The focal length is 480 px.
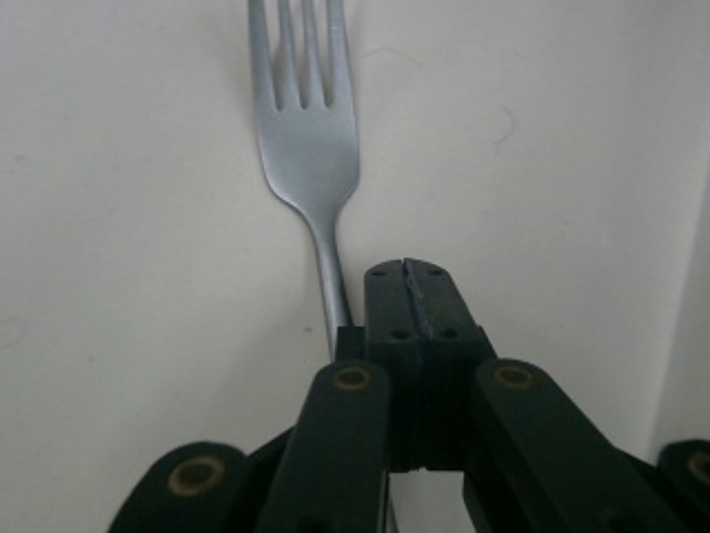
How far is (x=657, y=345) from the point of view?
0.12 m

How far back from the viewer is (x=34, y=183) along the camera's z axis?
0.354 feet

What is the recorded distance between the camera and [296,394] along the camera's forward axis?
107 mm

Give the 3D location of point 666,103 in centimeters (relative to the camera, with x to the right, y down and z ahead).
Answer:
(9.0, -4.7, 13.6)

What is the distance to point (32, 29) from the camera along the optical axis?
11.5 centimetres

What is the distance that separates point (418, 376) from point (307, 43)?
0.295 ft

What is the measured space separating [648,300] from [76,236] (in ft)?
0.46

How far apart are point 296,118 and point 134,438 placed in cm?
8.1

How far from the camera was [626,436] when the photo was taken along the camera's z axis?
116 mm

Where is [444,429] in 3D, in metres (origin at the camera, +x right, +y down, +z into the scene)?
(0.014, 0.026, 0.077)

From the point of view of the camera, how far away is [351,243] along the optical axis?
0.12m

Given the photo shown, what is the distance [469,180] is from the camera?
4.85 inches

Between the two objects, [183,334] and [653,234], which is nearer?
[183,334]

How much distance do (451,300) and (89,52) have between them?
0.10 meters

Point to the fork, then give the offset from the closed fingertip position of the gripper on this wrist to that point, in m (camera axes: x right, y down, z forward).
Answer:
(305, 143), offset (-0.024, -0.038, 0.004)

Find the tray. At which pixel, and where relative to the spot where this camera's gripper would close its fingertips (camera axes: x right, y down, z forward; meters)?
(61,223), offset (-0.077, -0.017, -0.006)

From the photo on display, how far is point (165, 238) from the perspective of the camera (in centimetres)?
11.0
